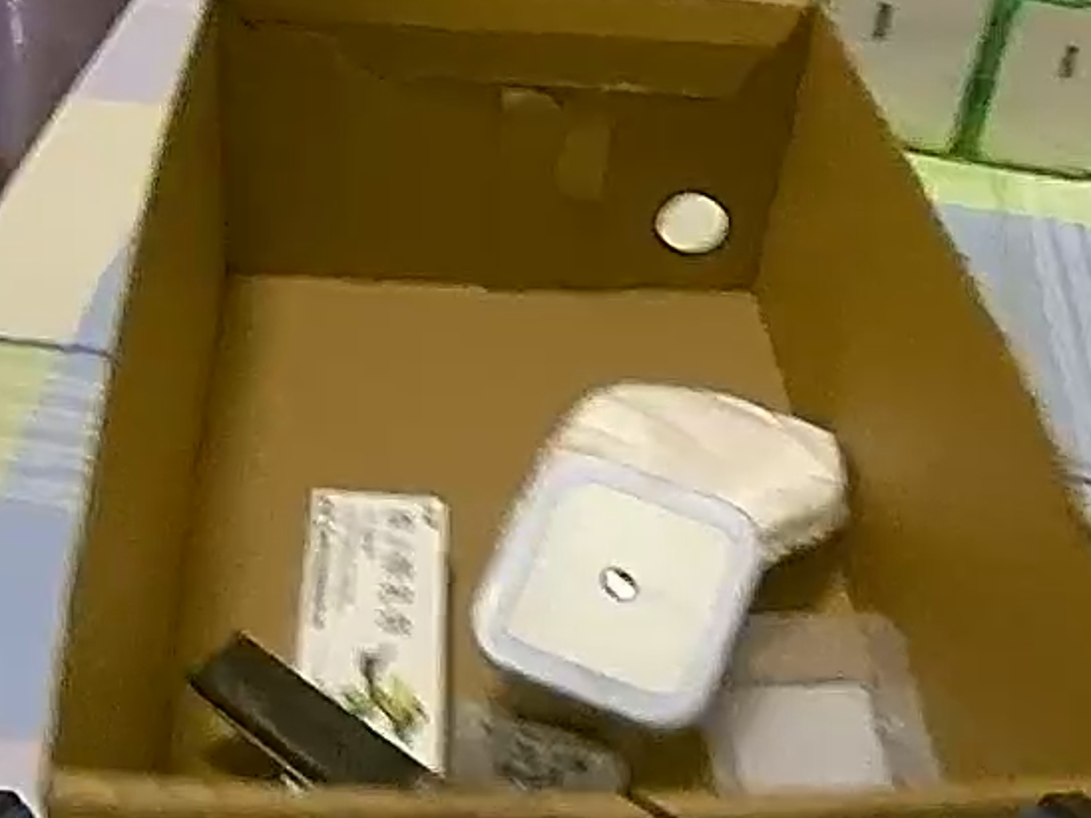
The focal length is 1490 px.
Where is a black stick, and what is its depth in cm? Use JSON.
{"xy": [307, 717], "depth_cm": 36.8}
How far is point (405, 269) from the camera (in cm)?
56.6
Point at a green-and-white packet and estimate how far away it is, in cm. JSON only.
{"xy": [377, 608], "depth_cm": 41.2}
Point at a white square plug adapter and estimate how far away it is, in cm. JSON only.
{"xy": [620, 592], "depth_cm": 38.8}
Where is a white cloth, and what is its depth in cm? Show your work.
Pixel: (735, 458)
Endpoints: (579, 400), (846, 516)
Span in pixels = sqrt((846 - 579)^2 + (516 - 400)^2) = 291 px
Actual span: about 8.8 cm
Depth = focal length * actual span / span in pixels = 1490 * 8.8 / 291 = 45.1 cm
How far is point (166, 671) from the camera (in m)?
0.40
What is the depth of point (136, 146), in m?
0.63
